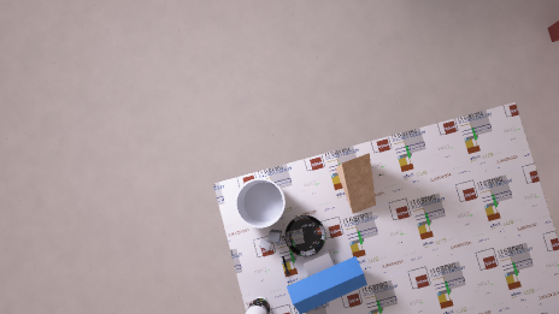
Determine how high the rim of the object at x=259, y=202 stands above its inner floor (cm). About 9 centimetres.
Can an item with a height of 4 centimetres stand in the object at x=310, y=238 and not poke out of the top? No.
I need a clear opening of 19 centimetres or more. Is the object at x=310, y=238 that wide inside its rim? No.
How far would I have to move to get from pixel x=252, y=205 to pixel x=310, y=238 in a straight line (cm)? About 16 centimetres.
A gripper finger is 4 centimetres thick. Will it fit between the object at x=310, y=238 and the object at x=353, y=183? Yes.
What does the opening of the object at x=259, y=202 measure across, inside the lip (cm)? About 10 centimetres.
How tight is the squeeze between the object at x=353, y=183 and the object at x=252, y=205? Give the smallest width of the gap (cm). About 14 centimetres.
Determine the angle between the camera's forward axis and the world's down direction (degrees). About 6°.
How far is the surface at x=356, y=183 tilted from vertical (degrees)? About 33°.
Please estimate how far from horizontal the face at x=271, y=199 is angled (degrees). About 0°.
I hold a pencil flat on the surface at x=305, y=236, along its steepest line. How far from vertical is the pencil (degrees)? About 90°.
